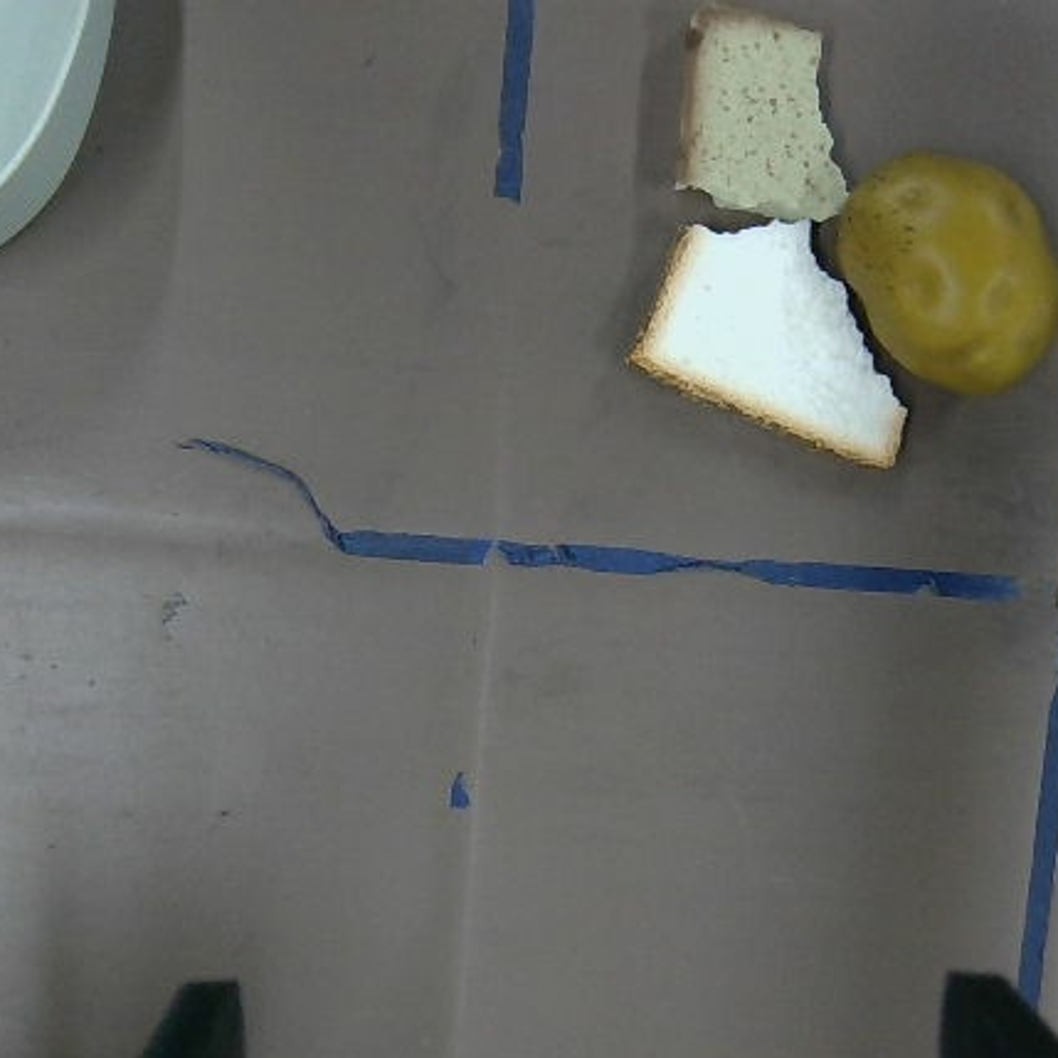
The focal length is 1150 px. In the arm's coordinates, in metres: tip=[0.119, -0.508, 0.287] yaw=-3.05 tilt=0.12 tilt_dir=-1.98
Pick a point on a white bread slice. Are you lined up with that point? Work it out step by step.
White bread slice: pixel (753, 331)
Spot straight below the gripper: (496, 733)
Offset right in the picture ~ 0.099 m
Offset up in the picture ~ 0.152 m
Picture right, in the arm's axes = (cos(yaw), sin(yaw)) = (cos(-3.05), sin(-3.05)) = (-0.996, -0.091)
Picture up, in the arm's axes = (-sin(yaw), cos(yaw)) = (0.091, -0.996)
Move = offset right * picture right + offset up * picture up = 0.099 * (-0.996, -0.091) + 0.152 * (0.091, -0.996) = (-0.085, -0.160) m
New position = tip + move = (0.119, -0.508) + (-0.085, -0.160) = (0.034, -0.668) m
Length of the move = sqrt((-0.085)**2 + (-0.160)**2) = 0.181 m
Lined up (within 0.02 m)? 0.181 >= 0.02, so no
